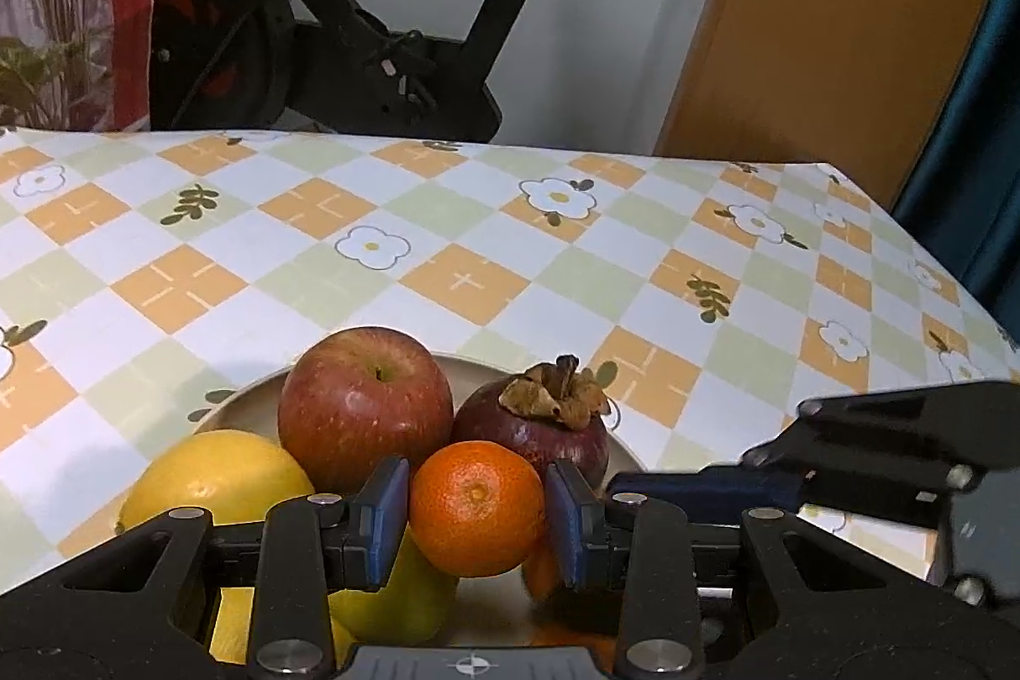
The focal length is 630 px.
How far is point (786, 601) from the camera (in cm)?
6.5
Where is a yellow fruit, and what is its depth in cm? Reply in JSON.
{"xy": [232, 472], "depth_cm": 17.2}
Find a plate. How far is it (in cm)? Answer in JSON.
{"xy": [493, 608], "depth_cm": 20.6}
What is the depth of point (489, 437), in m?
0.208
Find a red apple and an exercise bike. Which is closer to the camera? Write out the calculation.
Red apple: at (367, 392), depth ≈ 20.2 cm
Exercise bike: at (232, 55), depth ≈ 103.0 cm
Depths: 20.2 < 103.0
Answer: red apple
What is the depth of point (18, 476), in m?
0.201
